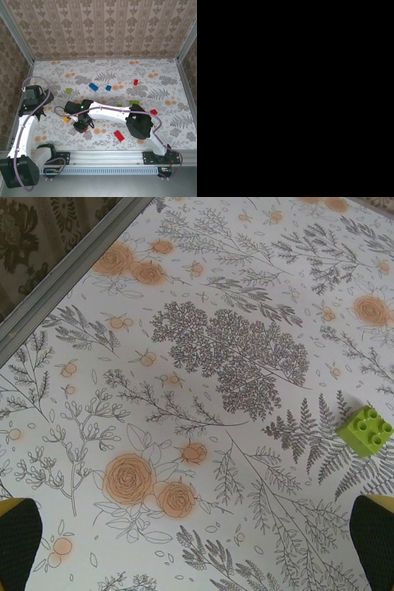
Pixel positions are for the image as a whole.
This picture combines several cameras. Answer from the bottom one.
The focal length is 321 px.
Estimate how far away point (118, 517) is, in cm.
24.1
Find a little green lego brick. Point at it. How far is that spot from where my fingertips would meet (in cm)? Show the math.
Where the fingertips would meet: at (194, 511), depth ~ 9.4 cm
Little green lego brick: at (366, 429), depth ~ 26.5 cm
Ahead = object depth - fingertip depth = 26.5 - 9.4 = 17.1 cm
Right of the fingertips ~ 14.7 cm
Down from the fingertips ~ -0.5 cm
Distance = sqrt(ahead**2 + right**2 + down**2) = sqrt(17.1**2 + 14.7**2 + (-0.5)**2) = 22.6 cm
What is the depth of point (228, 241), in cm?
35.6
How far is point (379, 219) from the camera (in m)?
0.399
